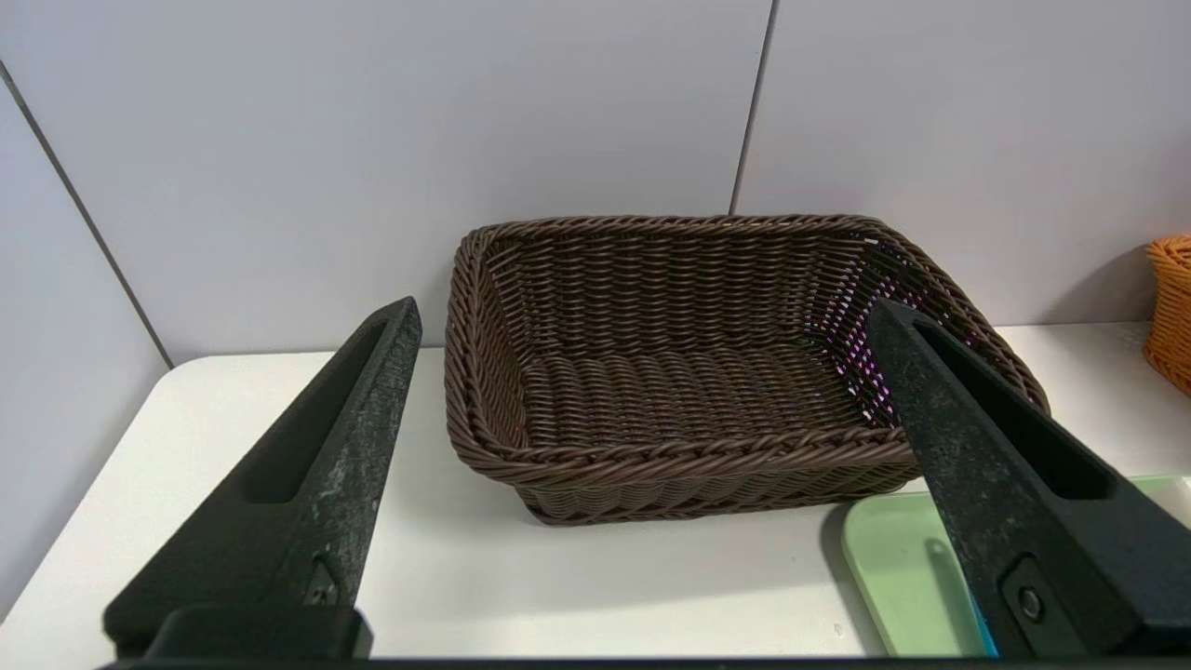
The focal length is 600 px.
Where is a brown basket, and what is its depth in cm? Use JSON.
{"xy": [1168, 345], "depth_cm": 46.5}
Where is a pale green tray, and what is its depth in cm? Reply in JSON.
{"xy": [903, 564], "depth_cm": 33.0}
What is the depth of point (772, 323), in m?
0.453
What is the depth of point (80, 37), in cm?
31.1
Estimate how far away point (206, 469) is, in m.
0.369
